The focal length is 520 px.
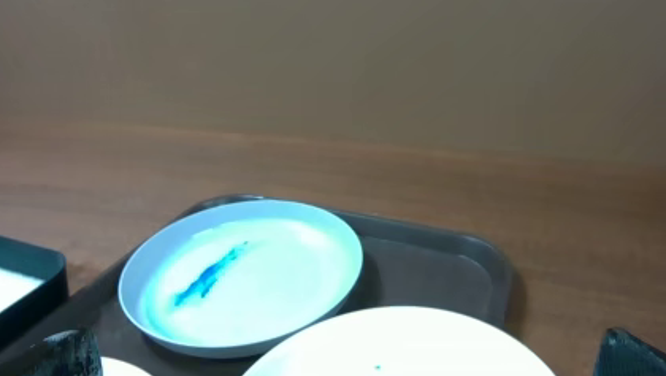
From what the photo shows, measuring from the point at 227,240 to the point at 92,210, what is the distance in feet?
0.571

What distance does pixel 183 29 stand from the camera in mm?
669

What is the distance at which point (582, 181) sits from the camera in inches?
20.88

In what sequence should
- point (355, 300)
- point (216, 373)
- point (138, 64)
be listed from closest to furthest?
point (216, 373), point (355, 300), point (138, 64)

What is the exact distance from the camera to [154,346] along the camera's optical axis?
357 mm

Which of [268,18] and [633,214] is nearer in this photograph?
[633,214]

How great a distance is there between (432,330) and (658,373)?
255 mm

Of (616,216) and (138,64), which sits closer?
(616,216)

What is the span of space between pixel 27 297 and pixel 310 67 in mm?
400

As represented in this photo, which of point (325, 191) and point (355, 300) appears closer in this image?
point (355, 300)

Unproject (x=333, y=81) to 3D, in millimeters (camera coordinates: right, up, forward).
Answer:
(2, 132, 635)

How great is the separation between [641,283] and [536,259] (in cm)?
7.7

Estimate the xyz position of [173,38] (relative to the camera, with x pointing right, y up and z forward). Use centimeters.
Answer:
(-21.1, 19.9, 68.0)

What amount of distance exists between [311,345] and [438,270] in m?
0.137

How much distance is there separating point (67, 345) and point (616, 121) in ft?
1.927

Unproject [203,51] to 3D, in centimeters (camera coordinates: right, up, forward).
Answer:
(-17.0, 18.0, 67.5)

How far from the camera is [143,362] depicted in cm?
34.7

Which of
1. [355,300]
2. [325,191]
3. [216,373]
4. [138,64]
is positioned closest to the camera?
[216,373]

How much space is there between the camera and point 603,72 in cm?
52.7

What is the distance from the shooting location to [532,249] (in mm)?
432

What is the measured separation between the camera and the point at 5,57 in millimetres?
792

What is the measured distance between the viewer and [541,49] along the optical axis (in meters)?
0.537

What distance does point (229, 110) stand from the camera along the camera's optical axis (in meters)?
0.706
